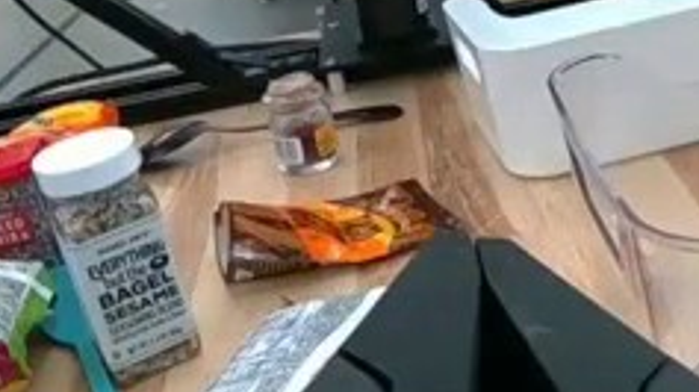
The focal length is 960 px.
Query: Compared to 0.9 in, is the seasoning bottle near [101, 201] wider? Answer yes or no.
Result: yes
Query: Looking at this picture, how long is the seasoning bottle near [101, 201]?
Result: roughly 4.5 in
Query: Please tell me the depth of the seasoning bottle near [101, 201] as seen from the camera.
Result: roughly 16.1 in
